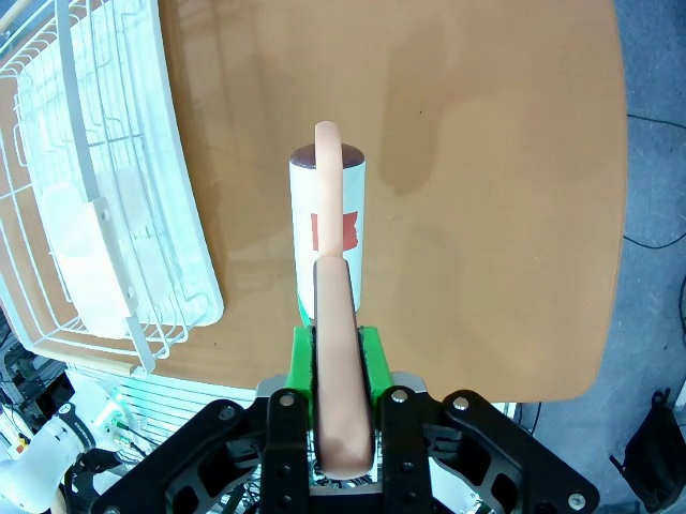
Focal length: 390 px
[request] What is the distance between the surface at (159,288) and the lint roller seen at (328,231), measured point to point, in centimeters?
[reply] Around 25cm, point to point.
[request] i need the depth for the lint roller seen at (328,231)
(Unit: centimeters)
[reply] About 19cm from the camera.
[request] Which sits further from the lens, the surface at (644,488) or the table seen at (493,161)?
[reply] The surface at (644,488) is further.
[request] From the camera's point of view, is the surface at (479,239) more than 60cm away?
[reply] No
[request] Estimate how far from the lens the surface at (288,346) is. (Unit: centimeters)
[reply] About 47cm.
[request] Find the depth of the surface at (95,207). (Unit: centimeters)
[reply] Roughly 27cm from the viewpoint.
